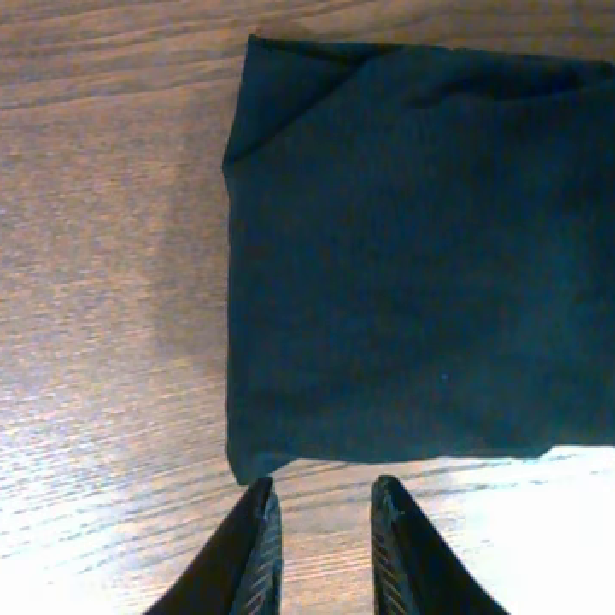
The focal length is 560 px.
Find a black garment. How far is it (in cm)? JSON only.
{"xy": [537, 229], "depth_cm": 16.3}
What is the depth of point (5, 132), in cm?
17.8
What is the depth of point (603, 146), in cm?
16.5
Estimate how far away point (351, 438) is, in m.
0.164
